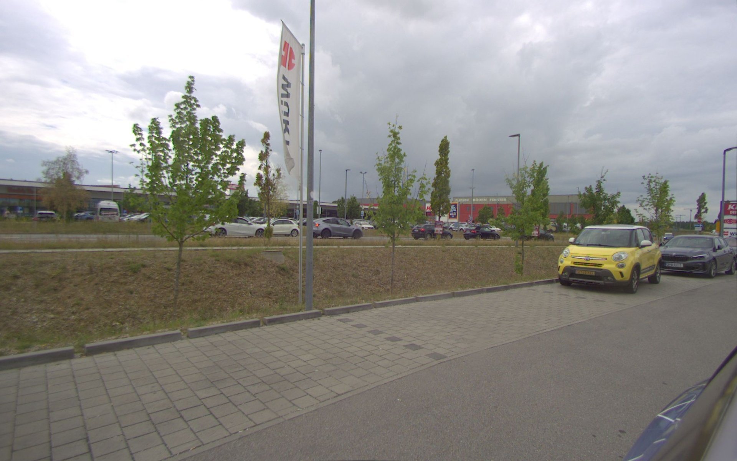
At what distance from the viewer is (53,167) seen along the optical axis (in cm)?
3045

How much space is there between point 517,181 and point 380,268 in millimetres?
8070

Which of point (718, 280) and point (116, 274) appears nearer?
point (116, 274)

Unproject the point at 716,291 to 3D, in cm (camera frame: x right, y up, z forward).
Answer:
(873, -156, 941)

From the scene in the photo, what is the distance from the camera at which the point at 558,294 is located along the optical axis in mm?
8779

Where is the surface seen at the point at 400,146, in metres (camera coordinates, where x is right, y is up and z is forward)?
(1.25, 2.59, 12.96)

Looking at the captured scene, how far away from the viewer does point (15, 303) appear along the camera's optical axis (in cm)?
880

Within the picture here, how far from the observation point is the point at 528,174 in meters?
17.4

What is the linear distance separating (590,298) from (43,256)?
1386cm

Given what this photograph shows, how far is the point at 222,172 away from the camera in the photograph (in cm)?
896

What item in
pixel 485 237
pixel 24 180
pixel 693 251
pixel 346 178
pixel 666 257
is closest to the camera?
pixel 666 257

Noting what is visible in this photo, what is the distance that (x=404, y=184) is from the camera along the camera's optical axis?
13.2 meters

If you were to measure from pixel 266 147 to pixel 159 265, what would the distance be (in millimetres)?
9916

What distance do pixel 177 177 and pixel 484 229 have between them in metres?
32.8

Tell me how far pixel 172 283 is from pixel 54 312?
2.68 meters

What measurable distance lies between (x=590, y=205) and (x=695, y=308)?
15.9 metres

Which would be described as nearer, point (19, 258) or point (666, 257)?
point (19, 258)

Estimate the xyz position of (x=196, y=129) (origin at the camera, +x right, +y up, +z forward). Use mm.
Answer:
(-3760, 2087, 8584)

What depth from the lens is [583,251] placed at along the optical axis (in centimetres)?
979

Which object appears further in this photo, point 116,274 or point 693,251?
point 693,251

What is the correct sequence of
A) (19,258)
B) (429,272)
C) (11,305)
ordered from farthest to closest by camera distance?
(429,272)
(19,258)
(11,305)

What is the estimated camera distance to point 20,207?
60474 mm

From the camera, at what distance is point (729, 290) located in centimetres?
957
